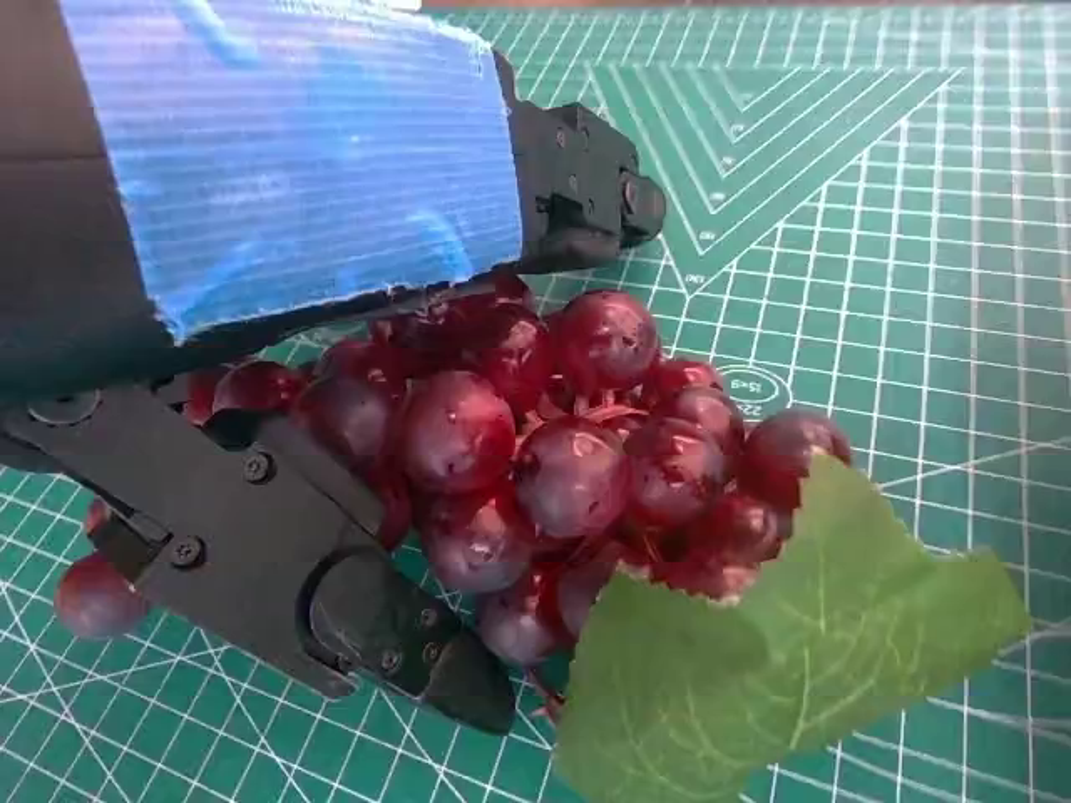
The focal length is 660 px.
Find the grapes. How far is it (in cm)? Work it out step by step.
Position in the image: (553, 454)
Edge pixels: (571, 417), (571, 537)
Span in the image = 537 - 417 = 120 px
Real span ≈ 2.0 cm
Distance = focal length · real span / span in the image = 660 · 2.0 / 120 = 11.0 cm
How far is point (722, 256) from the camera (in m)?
0.182
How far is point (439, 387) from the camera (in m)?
0.109
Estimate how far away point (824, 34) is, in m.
0.236
